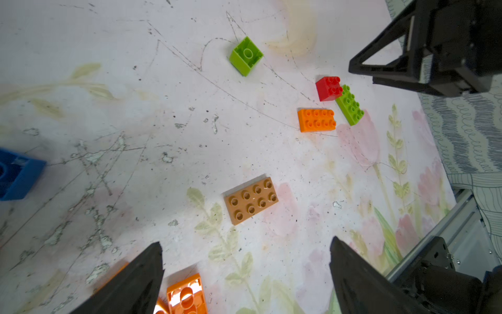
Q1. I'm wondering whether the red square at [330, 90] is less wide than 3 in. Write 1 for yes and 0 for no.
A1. 1

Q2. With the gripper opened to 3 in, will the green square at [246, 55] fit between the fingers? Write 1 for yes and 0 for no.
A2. 1

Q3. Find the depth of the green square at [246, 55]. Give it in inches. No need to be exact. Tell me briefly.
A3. The green square at [246, 55] has a depth from the camera of 9 in.

